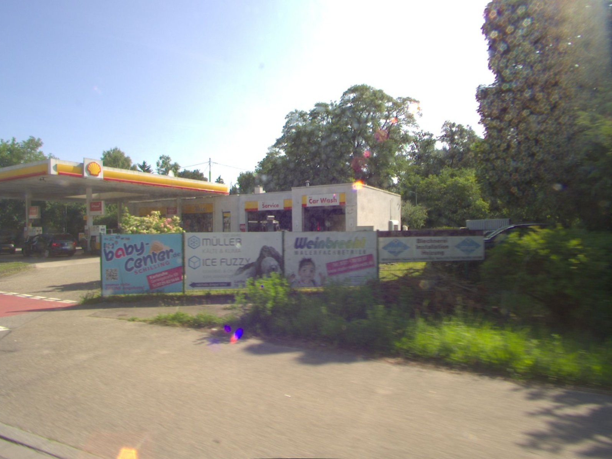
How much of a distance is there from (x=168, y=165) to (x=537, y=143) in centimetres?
4711

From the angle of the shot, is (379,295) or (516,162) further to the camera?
(516,162)

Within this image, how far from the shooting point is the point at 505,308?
716 centimetres

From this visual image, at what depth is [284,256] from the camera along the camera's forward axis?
9.48 m

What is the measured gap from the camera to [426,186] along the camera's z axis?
6126 centimetres

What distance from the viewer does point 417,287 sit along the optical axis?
6239 mm

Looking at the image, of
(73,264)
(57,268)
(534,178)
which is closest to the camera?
(534,178)

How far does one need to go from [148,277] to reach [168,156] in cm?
4496

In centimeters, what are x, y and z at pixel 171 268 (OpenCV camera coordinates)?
(-332, 93, 915)

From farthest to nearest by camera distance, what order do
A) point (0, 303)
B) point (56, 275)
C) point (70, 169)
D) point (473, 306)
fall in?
point (70, 169)
point (56, 275)
point (0, 303)
point (473, 306)

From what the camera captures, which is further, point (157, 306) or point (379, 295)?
point (157, 306)

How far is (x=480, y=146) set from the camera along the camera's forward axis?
14.6 meters

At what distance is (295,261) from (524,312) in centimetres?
504

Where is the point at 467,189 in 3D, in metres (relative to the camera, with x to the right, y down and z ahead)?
(25.34, -6.08, 59.97)

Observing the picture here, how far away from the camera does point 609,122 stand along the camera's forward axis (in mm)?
6275

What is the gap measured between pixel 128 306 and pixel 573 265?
8126 mm

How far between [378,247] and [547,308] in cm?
407

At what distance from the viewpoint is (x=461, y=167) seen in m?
79.1

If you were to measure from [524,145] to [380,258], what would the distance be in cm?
590

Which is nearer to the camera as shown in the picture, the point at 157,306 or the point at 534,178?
the point at 157,306

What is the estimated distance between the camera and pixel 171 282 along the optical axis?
360 inches

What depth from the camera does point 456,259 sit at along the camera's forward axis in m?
10.1

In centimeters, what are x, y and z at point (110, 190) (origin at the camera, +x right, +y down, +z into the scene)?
(-1580, -303, 2990)
